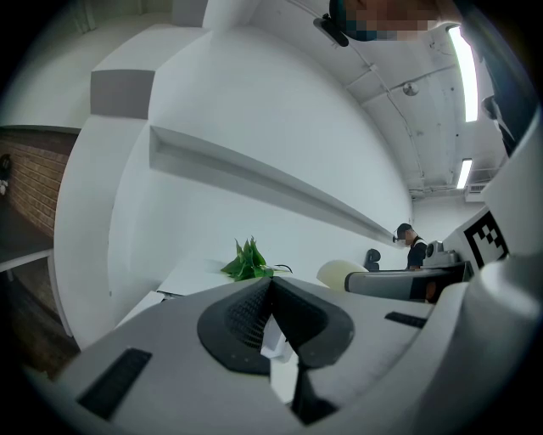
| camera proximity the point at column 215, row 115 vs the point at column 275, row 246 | the point at column 215, row 115 |
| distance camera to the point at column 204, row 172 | 61.2 cm |
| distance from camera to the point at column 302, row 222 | 88.4 cm |
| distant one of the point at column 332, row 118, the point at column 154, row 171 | the point at column 332, row 118 |
